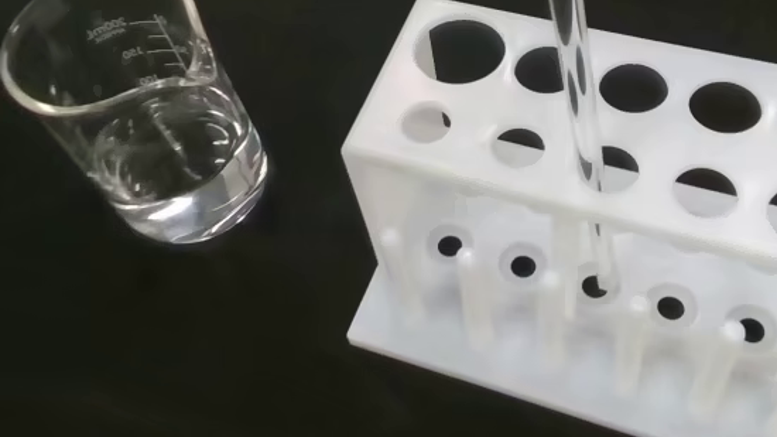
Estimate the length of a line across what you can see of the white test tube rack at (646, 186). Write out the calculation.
Physical span ≈ 13.4 cm
Edges: (601, 423), (674, 47)
Apparent span = √((674 − 601)² + (423 − 47)²) = 383 px
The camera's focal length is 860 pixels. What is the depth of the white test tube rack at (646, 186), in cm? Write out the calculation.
Depth = focal length × physical span / apparent span = 860 × 13.4 / 383 = 30.1 cm
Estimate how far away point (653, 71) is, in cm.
28.8
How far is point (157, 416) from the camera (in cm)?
32.2
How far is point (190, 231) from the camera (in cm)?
35.7
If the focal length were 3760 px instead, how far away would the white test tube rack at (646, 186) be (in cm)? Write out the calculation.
Depth = focal length × physical span / apparent span = 3760 × 13.4 / 383 = 131.6 cm
